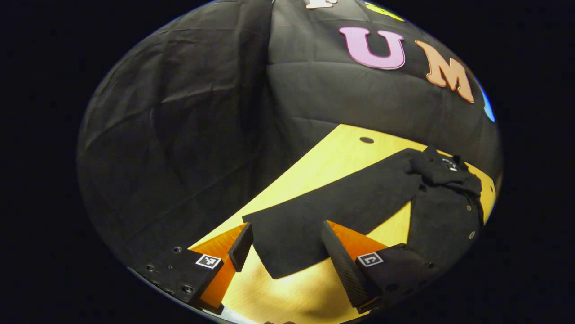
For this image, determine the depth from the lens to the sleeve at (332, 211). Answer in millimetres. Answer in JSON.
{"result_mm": 194}
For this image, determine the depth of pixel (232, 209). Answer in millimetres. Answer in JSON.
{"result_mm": 564}
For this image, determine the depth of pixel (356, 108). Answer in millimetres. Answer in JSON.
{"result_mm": 534}
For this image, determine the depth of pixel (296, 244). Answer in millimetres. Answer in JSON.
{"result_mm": 153}
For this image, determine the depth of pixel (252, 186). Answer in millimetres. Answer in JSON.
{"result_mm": 653}
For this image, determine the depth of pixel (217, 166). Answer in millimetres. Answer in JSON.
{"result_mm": 474}
